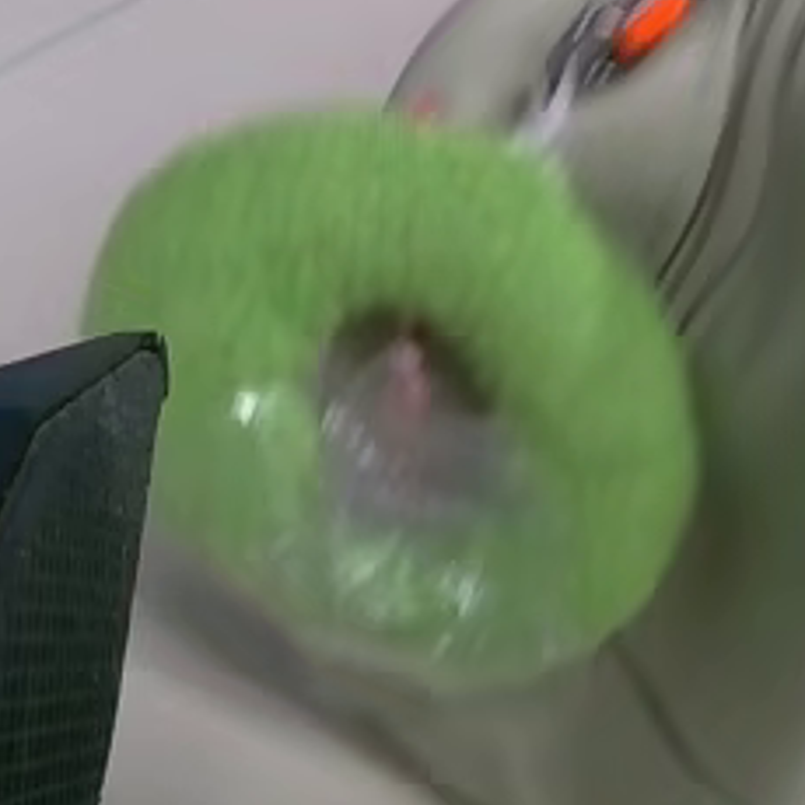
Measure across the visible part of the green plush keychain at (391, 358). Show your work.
Physical size ≈ 6.8 cm
Edges: (307, 116), (503, 681)
Size in pixels = √((503 - 307)² + (681 - 116)²) = 598 px
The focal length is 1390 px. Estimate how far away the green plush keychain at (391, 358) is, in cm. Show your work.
Depth = focal length × physical size / size in pixels = 1390 × 6.8 / 598 = 15.8 cm
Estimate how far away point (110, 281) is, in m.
0.154
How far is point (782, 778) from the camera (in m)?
0.164
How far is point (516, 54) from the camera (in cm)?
16.5
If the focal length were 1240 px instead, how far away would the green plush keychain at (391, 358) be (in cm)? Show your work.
Depth = focal length × physical size / size in pixels = 1240 × 6.8 / 598 = 14.1 cm
